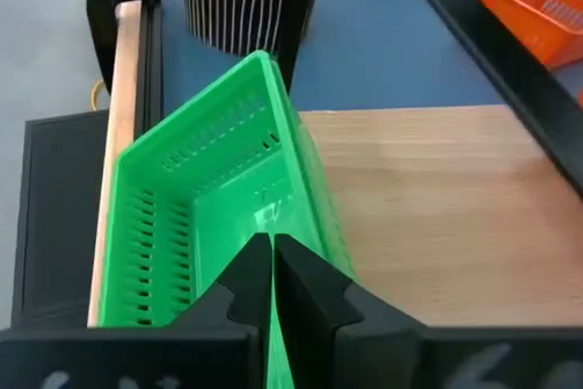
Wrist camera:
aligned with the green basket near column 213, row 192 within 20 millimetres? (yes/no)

no

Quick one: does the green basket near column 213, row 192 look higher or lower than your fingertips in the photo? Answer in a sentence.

The green basket near column 213, row 192 is higher in the photo.

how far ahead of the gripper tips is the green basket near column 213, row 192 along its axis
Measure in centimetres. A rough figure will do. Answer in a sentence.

The remaining forward travel before the fingers are even with the green basket near column 213, row 192 is 10 centimetres.

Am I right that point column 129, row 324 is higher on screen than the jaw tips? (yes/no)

No.

